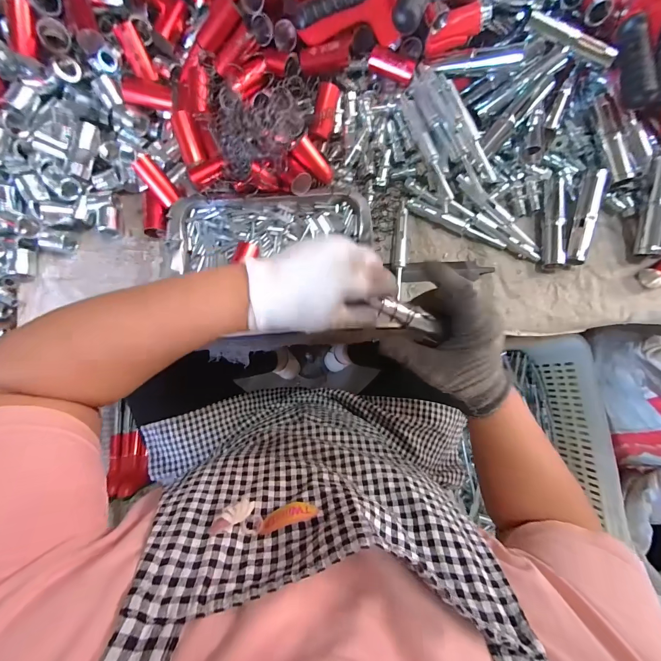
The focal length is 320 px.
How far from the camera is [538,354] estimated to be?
88.3 cm

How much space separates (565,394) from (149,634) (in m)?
0.94

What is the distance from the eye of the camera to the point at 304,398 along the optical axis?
0.58 metres

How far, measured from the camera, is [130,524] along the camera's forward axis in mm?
212

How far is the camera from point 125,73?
43.2cm

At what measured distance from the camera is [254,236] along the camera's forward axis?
1.411 ft

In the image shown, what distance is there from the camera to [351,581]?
0.629 ft

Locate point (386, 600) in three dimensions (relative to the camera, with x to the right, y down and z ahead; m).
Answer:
(0.033, 0.158, 0.185)

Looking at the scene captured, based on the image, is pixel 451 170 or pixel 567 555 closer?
pixel 567 555

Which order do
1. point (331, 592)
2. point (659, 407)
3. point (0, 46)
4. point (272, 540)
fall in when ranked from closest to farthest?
point (331, 592) → point (272, 540) → point (0, 46) → point (659, 407)

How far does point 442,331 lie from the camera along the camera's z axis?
0.967 ft

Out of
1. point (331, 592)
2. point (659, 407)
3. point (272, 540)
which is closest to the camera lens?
point (331, 592)

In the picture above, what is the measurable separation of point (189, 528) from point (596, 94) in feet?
2.32

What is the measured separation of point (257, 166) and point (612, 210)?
19.55 inches

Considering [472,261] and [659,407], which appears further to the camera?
[659,407]

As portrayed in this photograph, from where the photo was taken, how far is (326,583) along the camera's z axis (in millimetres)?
188

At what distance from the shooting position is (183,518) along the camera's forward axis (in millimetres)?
217

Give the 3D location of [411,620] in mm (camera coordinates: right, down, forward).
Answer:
(45, 162, 176)

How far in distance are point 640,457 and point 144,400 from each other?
111.0 centimetres

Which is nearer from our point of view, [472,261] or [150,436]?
[472,261]

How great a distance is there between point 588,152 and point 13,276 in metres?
0.81

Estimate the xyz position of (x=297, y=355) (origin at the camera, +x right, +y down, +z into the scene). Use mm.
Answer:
(-105, 79, 1006)

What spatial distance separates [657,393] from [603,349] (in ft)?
0.64
